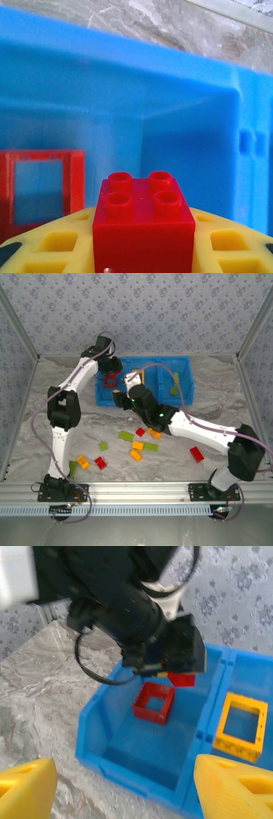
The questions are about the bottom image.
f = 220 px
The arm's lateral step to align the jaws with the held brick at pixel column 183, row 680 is 83 millimetres right.
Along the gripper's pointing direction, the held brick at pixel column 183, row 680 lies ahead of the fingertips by 208 millimetres.
